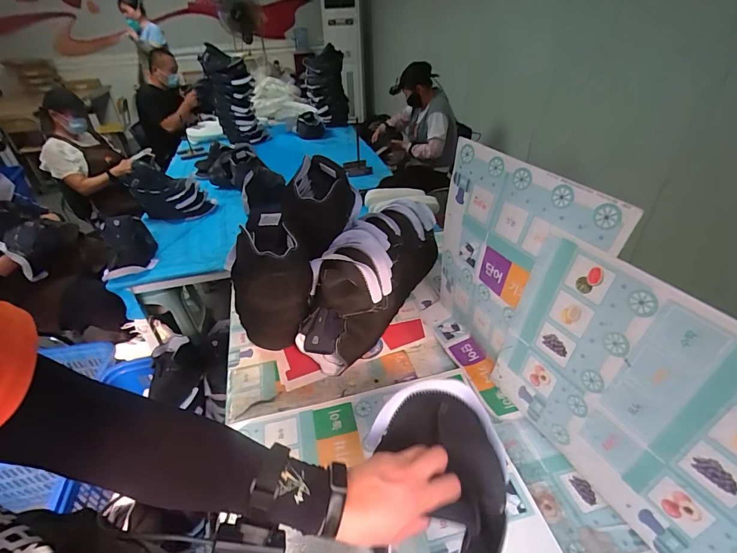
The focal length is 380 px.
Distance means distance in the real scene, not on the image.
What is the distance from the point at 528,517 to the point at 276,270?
623 millimetres

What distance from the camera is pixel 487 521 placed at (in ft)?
1.608

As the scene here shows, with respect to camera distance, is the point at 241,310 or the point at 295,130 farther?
the point at 295,130

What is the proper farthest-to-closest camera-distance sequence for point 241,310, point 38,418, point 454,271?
1. point 454,271
2. point 241,310
3. point 38,418

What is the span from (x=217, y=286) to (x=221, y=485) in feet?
6.926

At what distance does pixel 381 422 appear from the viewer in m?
0.586

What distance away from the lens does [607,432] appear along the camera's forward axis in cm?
62.7

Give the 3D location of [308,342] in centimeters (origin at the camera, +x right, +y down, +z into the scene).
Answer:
(-13.7, 15.2, 86.3)

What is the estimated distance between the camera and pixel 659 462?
22.09 inches

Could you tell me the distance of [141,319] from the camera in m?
1.374

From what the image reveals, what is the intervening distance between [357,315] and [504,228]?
1.198 ft

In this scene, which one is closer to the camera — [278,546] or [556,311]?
[278,546]

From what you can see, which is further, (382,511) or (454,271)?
(454,271)

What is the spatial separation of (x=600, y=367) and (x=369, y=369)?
0.498 metres

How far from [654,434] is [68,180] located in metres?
2.690

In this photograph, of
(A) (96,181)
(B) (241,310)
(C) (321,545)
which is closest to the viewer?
(C) (321,545)

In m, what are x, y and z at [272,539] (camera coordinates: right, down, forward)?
(-0.096, 0.263, 0.377)

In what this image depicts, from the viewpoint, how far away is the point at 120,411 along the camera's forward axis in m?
0.367

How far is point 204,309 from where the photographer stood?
2.179 m

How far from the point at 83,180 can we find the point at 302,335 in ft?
6.688

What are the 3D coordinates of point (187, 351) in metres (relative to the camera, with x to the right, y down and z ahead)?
(-0.662, 0.276, 1.384)

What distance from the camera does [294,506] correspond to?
1.222 ft

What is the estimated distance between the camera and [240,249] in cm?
76.0
